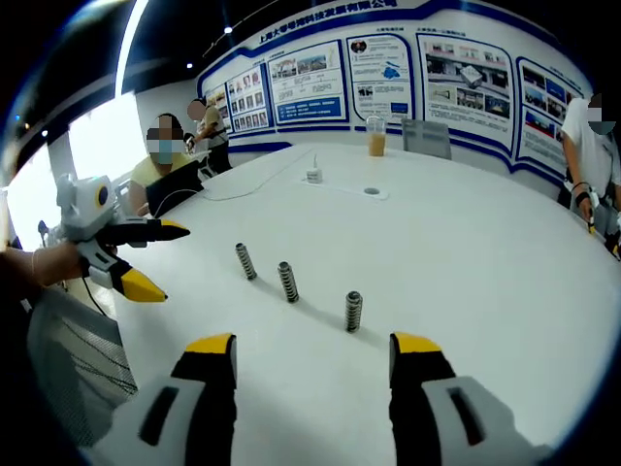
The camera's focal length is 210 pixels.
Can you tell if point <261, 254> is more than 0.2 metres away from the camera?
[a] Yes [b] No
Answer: [a]
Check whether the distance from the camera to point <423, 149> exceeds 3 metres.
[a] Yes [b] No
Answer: [b]
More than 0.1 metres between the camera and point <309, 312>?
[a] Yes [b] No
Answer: [a]
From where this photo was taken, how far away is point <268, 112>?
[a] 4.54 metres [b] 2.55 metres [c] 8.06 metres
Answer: [b]
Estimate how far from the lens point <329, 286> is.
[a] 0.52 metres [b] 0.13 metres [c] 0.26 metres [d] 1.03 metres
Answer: [c]
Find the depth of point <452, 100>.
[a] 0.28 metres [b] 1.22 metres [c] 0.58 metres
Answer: [b]
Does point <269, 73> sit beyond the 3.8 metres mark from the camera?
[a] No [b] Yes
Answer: [a]
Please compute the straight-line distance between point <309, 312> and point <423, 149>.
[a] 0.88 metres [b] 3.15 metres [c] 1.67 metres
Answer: [c]
